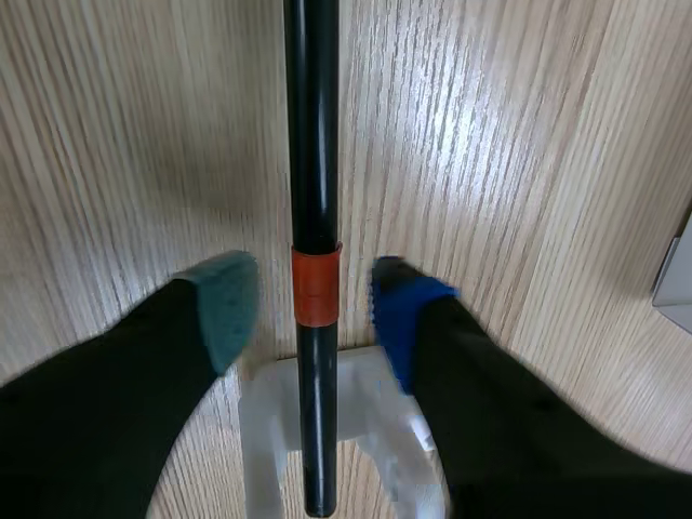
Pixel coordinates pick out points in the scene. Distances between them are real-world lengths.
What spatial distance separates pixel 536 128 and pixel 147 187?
0.118m

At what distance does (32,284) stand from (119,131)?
5.3cm

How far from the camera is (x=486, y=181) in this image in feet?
0.458

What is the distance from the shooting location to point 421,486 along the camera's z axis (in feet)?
0.390

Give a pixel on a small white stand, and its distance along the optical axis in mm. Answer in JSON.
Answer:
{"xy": [356, 434], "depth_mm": 152}

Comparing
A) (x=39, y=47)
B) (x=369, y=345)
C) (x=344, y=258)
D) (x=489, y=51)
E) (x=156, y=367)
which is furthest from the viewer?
(x=369, y=345)

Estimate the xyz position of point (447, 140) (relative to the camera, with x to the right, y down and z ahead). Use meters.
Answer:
(0.028, -0.035, 0.128)

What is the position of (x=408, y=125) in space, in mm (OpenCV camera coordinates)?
(16, -38, 123)

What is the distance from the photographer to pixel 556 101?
0.130 meters

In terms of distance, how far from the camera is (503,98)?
126 millimetres

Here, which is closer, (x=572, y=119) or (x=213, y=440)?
(x=572, y=119)

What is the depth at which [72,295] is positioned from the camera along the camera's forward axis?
123 mm

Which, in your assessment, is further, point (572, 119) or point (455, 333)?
point (572, 119)

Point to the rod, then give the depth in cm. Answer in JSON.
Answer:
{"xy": [314, 162], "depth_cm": 8.5}

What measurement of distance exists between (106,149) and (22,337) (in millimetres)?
67

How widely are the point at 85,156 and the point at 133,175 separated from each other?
0.038 feet

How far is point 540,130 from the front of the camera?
0.134 metres

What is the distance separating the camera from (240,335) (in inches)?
3.92

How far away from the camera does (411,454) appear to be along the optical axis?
0.128 metres
